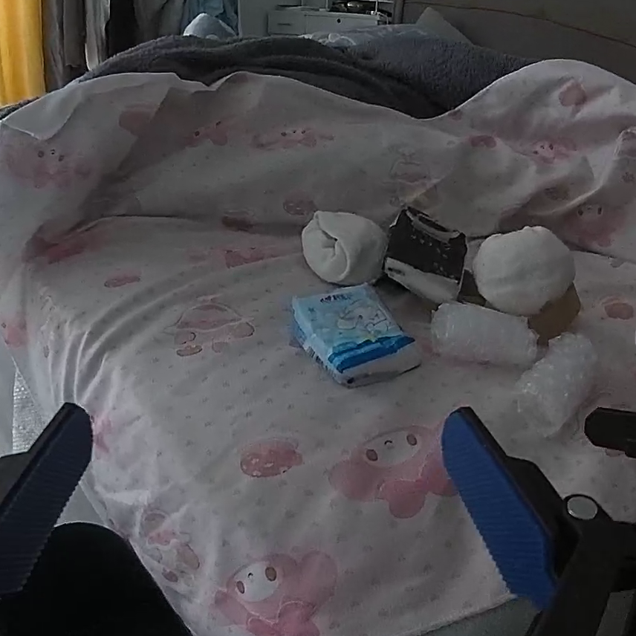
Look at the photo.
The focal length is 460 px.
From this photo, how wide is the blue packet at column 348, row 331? Looks like 0.057 m.
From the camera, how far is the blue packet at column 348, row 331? 0.249 m or so.
